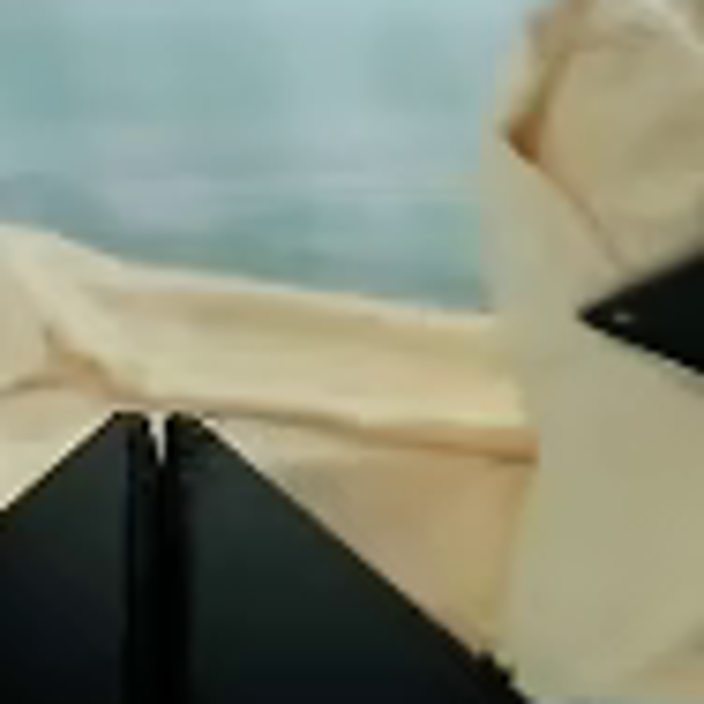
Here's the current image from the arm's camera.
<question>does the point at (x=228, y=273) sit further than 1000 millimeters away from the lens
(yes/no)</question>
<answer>No.</answer>
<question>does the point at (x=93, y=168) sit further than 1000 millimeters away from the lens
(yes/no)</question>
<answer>No.</answer>
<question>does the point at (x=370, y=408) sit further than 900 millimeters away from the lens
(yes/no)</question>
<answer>No.</answer>
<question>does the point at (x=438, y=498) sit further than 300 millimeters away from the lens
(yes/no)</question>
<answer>Yes.</answer>
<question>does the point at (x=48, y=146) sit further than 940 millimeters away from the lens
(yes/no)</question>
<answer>No.</answer>
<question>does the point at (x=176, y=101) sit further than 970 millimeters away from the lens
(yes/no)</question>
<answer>No.</answer>
